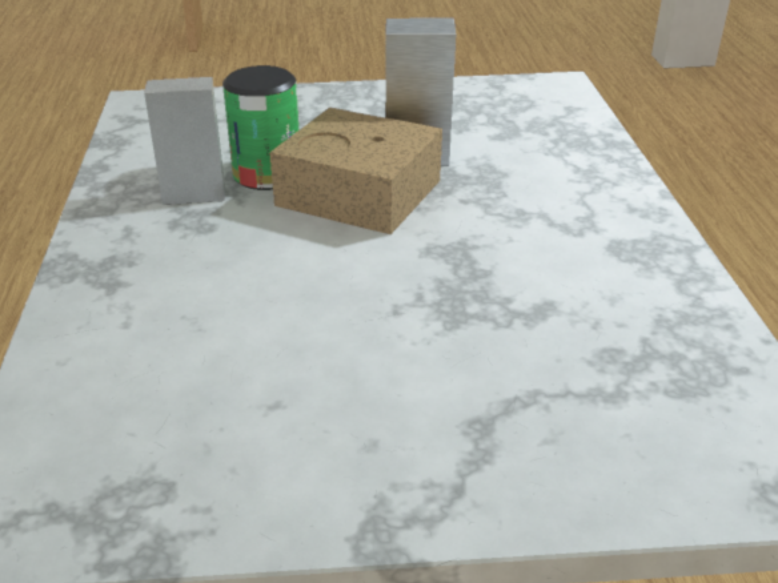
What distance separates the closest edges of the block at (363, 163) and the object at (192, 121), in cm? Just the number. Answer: 5.3
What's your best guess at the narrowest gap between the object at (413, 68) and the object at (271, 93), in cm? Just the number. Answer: 9.1
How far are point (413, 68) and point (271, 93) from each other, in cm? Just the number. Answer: 15.0
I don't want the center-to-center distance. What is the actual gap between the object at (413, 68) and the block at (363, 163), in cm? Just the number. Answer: 0.6
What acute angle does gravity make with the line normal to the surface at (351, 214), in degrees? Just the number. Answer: 90
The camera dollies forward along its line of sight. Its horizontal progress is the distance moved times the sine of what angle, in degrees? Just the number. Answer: 55
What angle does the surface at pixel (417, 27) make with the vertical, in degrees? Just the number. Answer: 89
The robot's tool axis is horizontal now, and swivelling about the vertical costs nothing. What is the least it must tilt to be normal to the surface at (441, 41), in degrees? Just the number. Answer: 1
